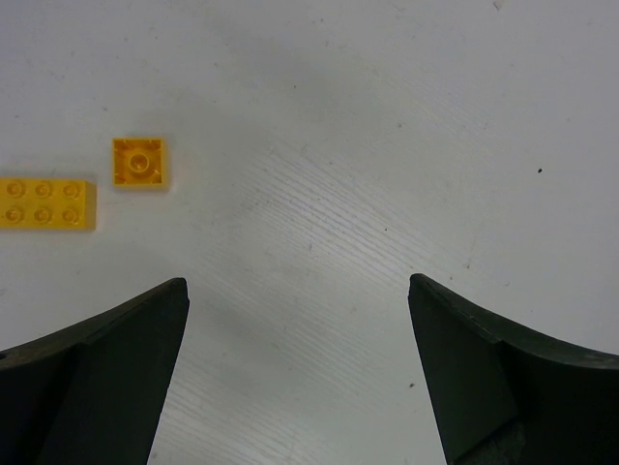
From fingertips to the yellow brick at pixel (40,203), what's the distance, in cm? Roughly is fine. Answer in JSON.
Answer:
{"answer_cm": 19}
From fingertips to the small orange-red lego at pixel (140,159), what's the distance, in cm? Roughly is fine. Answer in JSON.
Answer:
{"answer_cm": 17}
